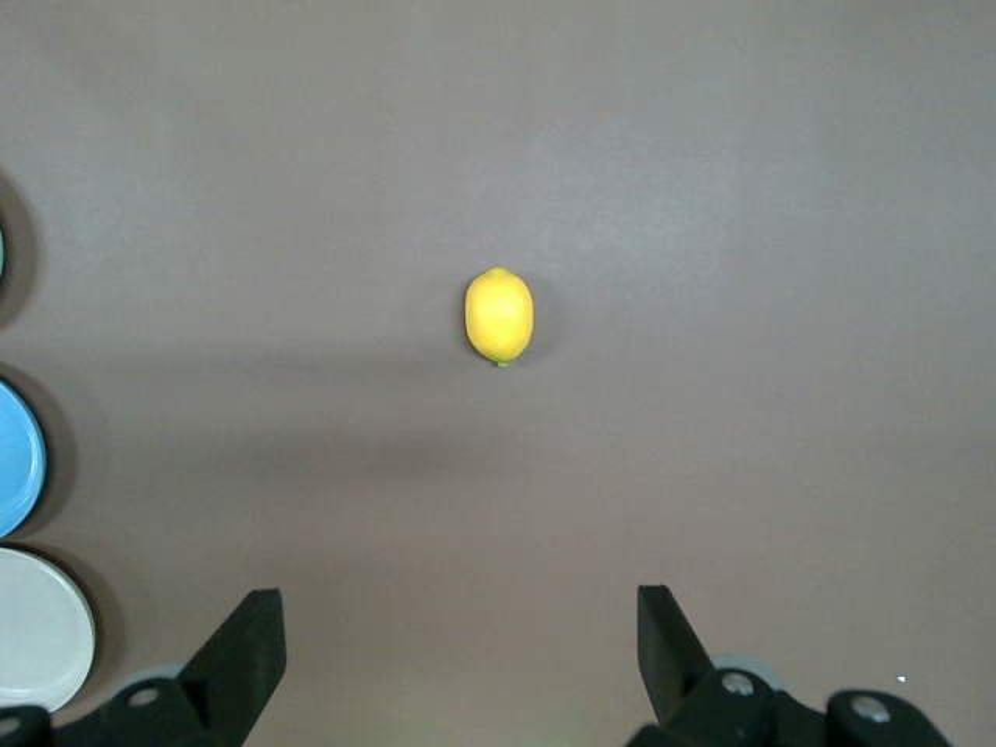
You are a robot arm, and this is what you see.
Sliding the blue plate at pixel (22,444) over to the lemon at pixel (500,299) would move it in the image in this vertical direction: up.
Horizontal move in the image needed to bring the blue plate at pixel (22,444) to the lemon at pixel (500,299): right.
